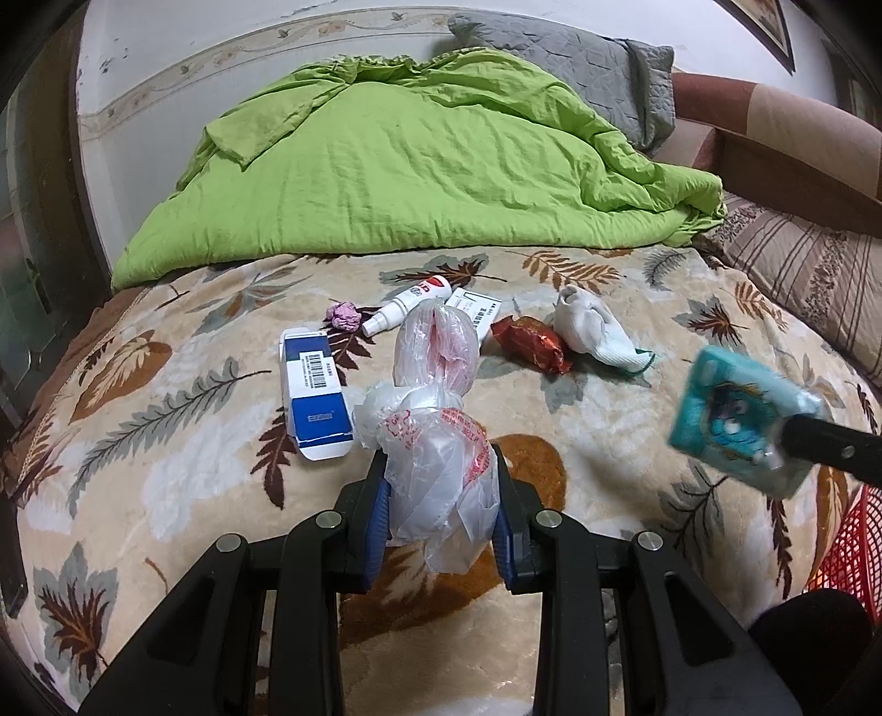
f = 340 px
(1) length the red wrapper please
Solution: Estimated 70 mm.
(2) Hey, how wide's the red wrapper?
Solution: Best guess: 36 mm.
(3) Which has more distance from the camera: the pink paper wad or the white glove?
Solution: That's the pink paper wad.
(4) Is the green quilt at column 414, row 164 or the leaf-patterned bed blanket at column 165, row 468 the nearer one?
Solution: The leaf-patterned bed blanket, it seems.
